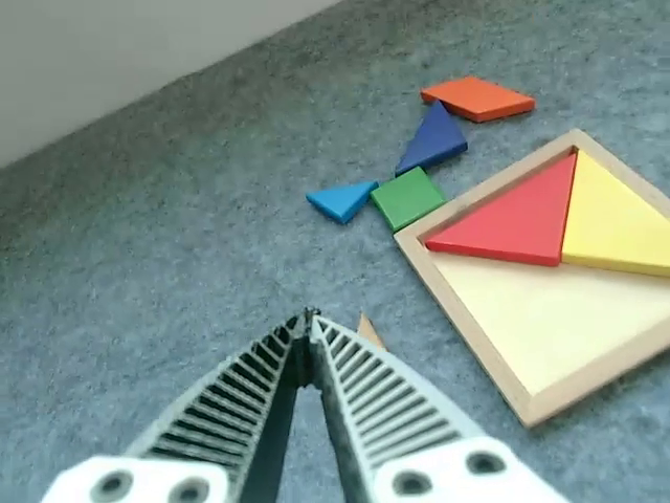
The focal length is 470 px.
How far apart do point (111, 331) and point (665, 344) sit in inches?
12.33

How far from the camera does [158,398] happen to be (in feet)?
0.92

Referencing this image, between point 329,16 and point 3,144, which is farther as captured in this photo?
point 3,144

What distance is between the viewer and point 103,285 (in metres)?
0.34

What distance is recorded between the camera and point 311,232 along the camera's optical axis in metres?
0.30

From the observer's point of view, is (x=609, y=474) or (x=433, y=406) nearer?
(x=433, y=406)

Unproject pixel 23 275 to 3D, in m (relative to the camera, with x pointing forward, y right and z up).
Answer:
(0.380, -0.249, -0.019)

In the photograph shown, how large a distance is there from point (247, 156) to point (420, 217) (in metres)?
0.16

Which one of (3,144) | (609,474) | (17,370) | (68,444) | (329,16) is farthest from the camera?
(3,144)

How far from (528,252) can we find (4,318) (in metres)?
0.37

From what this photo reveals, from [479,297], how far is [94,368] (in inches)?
9.63

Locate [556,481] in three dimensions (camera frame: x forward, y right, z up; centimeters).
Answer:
(19.6, 9.2, -9.5)

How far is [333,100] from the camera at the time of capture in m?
0.36

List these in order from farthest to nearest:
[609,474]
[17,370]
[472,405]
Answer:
[17,370] > [472,405] > [609,474]

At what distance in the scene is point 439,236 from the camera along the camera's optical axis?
0.853 feet

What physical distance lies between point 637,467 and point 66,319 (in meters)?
0.35

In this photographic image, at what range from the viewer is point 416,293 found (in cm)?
25.8

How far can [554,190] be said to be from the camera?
25.1cm

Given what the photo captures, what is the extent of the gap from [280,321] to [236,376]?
0.18 metres

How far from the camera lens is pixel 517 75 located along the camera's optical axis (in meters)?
0.32

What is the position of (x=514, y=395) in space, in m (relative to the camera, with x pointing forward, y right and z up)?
(0.210, 0.079, -0.063)

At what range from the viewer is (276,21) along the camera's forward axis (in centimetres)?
43.5
